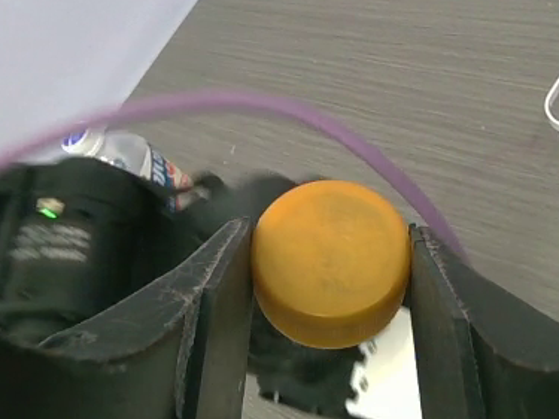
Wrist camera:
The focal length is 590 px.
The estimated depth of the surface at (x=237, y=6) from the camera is 826 mm.
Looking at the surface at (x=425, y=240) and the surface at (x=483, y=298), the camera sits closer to the surface at (x=483, y=298).
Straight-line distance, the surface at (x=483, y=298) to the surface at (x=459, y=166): 464 mm.
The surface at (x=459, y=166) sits 532 mm from the camera.
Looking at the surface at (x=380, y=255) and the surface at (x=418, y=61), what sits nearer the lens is the surface at (x=380, y=255).
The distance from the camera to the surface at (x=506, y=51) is 562 mm.
